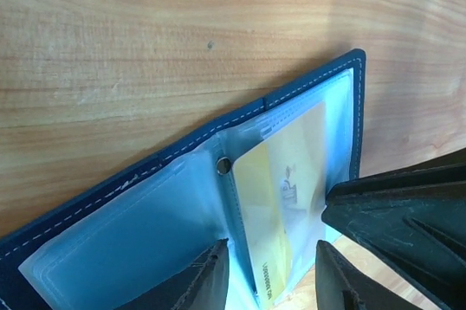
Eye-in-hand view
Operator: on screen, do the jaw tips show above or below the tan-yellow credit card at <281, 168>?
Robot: Below
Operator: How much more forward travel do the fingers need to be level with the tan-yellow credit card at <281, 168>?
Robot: 0.023 m
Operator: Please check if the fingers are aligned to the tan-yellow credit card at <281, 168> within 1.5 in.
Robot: Yes
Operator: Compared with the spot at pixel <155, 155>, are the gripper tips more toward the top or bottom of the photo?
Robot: Bottom
